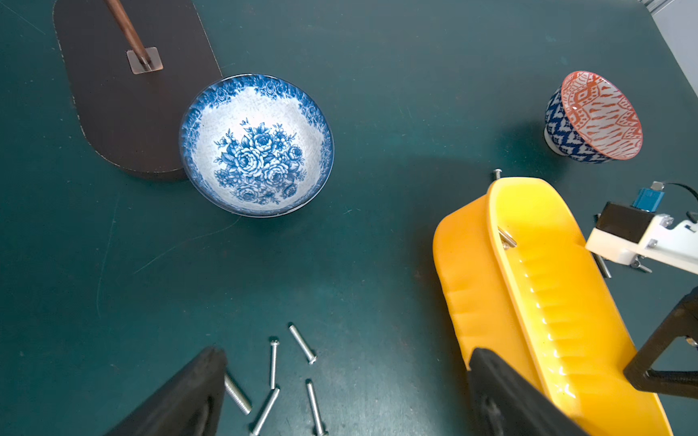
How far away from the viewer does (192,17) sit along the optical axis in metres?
0.271

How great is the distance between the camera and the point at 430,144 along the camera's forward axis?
1.040ft

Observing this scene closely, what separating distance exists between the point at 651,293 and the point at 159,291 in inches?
20.96

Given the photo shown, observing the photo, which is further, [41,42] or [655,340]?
[41,42]

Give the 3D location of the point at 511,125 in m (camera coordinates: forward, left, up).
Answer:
(0.356, -0.216, 0.115)

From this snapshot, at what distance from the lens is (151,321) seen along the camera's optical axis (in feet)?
0.686

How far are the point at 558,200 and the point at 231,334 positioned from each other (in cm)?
31.0

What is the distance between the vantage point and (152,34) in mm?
256

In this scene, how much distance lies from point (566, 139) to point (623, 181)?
5.69 inches

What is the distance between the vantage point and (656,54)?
0.493 metres

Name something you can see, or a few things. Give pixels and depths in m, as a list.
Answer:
- blue flowered bowl (256, 144): 0.253 m

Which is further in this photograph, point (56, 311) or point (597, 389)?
point (597, 389)

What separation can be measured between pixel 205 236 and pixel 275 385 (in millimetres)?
128

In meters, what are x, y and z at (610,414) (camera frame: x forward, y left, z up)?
(0.242, -0.230, -0.162)

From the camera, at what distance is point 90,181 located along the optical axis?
0.741 ft

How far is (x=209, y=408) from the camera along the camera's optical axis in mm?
88

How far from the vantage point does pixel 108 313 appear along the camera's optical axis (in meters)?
0.204
